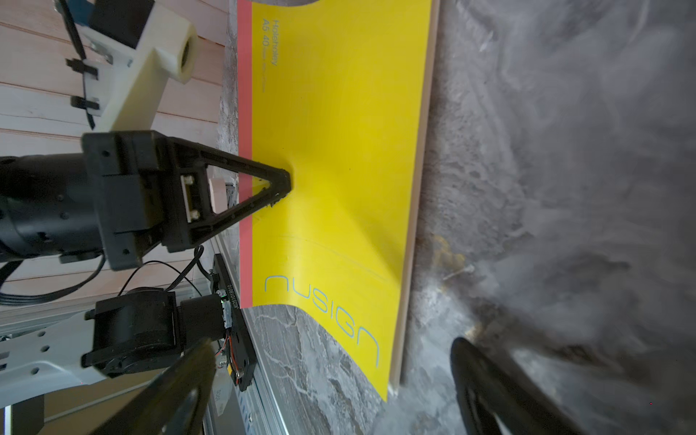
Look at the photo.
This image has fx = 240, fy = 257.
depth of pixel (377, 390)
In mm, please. Maybe 139 mm.
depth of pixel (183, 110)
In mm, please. Maybe 473 mm.
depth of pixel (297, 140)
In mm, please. Maybe 172 mm.
